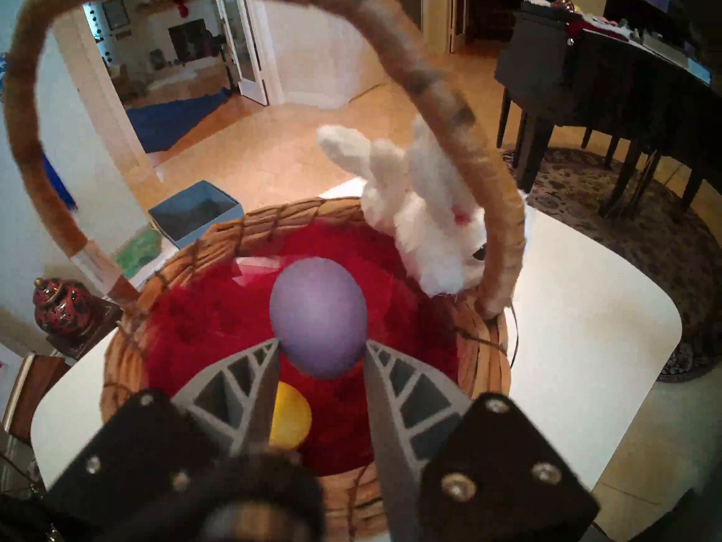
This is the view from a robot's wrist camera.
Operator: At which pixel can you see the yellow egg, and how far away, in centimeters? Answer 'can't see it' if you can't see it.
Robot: <289, 421>, 13.0 centimetres
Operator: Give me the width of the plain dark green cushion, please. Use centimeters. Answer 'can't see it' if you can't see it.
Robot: can't see it
